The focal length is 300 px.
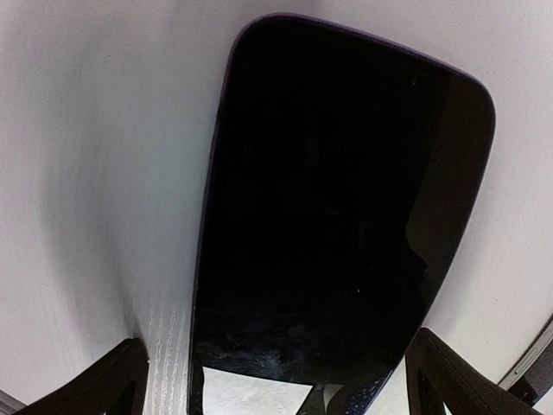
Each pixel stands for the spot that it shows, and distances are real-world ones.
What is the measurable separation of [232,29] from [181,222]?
0.177 ft

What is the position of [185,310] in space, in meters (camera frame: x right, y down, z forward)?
(-0.027, 0.033, 0.089)

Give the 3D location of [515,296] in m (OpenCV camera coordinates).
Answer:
(0.106, 0.039, 0.095)

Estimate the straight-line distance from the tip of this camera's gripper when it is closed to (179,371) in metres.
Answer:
0.04

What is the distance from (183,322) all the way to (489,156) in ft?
0.37

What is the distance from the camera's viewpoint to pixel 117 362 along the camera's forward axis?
0.07 metres

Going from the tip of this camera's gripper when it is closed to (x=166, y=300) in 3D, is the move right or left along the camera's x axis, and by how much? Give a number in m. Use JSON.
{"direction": "left", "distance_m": 0.033}

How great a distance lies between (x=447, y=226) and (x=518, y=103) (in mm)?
51

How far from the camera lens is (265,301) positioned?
89 mm

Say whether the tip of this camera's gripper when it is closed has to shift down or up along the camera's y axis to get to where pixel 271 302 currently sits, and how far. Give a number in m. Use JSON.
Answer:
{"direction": "up", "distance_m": 0.023}

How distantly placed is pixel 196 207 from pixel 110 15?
2.42 inches

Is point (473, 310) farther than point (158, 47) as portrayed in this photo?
Yes

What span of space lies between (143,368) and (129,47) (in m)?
0.10

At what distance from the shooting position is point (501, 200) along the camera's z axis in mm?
81

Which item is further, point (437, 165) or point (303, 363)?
point (303, 363)

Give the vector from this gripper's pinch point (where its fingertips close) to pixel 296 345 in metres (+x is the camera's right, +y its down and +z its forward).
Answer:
(0.010, -0.005, 0.001)

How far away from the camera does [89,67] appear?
67mm

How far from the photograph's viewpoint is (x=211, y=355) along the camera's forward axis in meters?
0.10

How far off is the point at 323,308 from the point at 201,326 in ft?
0.13

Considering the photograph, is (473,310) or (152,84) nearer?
(152,84)

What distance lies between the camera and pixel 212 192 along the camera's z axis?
78 mm

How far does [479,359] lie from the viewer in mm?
105

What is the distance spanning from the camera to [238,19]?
0.07 metres

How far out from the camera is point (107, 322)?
91 mm

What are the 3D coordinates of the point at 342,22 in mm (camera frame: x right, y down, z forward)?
(19, -48, 66)
